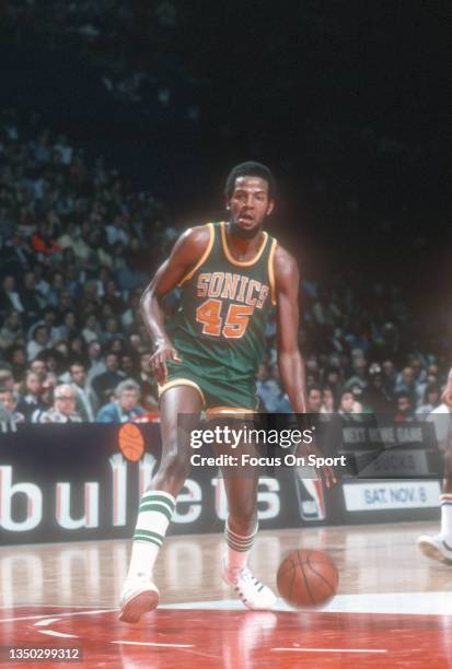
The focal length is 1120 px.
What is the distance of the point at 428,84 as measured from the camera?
20.6 meters

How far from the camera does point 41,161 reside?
18.7 m

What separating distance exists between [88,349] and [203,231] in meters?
8.88

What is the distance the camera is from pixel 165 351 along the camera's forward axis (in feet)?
18.3

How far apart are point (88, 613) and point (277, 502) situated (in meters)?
7.50

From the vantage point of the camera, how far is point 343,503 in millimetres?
14062

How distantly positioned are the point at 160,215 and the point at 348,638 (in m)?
16.3

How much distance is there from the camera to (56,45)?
70.0 ft

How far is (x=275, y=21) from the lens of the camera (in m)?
21.0

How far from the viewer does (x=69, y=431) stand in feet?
39.9

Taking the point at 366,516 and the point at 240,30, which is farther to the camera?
the point at 240,30

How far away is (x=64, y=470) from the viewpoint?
472 inches

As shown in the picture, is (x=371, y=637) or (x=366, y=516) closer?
(x=371, y=637)

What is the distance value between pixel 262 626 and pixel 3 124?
15.2 meters

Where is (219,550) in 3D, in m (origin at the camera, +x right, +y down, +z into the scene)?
(-0.06, 2.07, 10.69)

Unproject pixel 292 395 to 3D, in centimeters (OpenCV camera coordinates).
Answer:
(36, 33, 598)

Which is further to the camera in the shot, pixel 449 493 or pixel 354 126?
pixel 354 126

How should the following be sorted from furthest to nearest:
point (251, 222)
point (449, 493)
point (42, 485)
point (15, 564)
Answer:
point (42, 485)
point (15, 564)
point (449, 493)
point (251, 222)

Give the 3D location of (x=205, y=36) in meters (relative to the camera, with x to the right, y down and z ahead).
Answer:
(-0.41, -5.86, 21.91)

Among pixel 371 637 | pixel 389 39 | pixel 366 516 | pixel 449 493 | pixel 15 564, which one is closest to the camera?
pixel 371 637

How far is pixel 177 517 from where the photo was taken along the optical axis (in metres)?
12.6

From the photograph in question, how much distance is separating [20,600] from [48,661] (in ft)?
8.27

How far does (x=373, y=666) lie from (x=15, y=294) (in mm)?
11854
